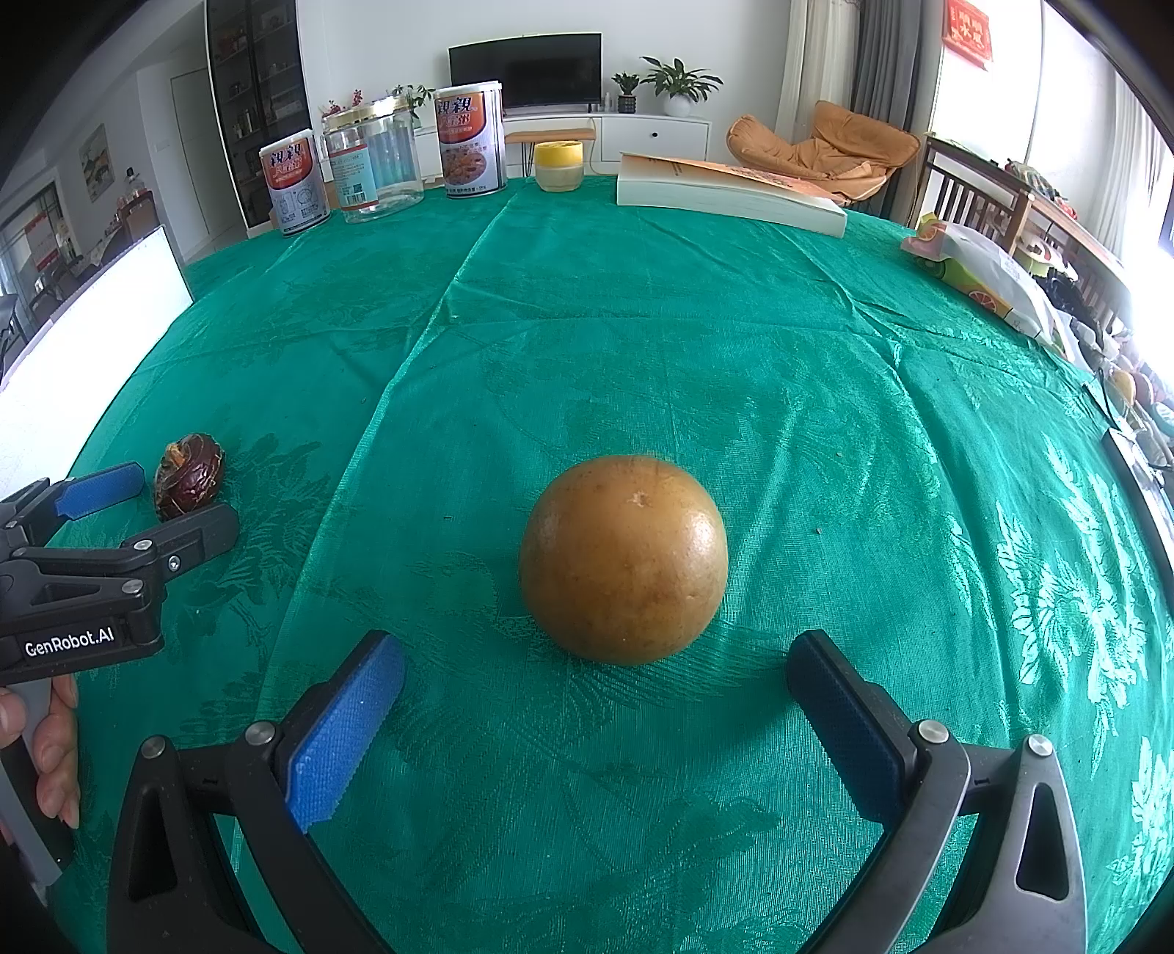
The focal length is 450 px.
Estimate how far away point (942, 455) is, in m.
0.152
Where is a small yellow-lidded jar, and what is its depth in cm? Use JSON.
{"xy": [560, 166], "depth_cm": 32.8}
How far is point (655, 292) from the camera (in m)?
0.219
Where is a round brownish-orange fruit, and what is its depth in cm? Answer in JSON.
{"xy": [624, 560], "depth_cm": 8.5}
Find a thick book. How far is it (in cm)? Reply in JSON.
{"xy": [727, 193], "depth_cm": 29.7}
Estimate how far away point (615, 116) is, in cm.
179.2
